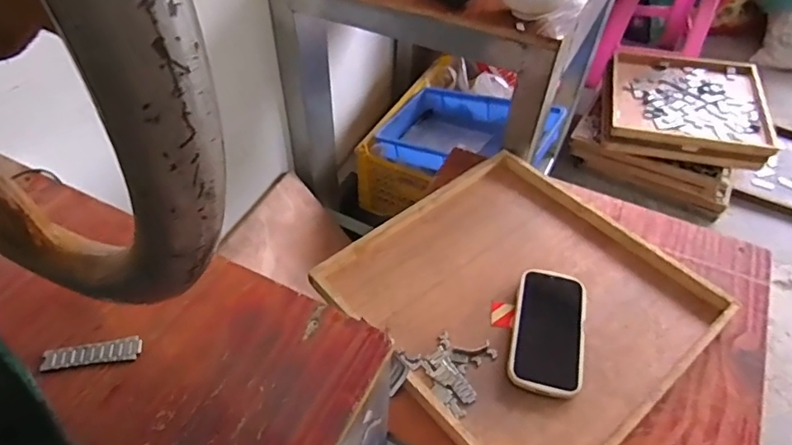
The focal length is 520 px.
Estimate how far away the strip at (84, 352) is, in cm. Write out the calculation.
Edges: (40, 364), (142, 347)
Real size ≈ 8.3 cm
Size in the image = sqrt((142 - 40)^2 + (364 - 347)^2) = 103 px
Distance = focal length * real size / size in the image = 520 * 8.3 / 103 = 41.9 cm
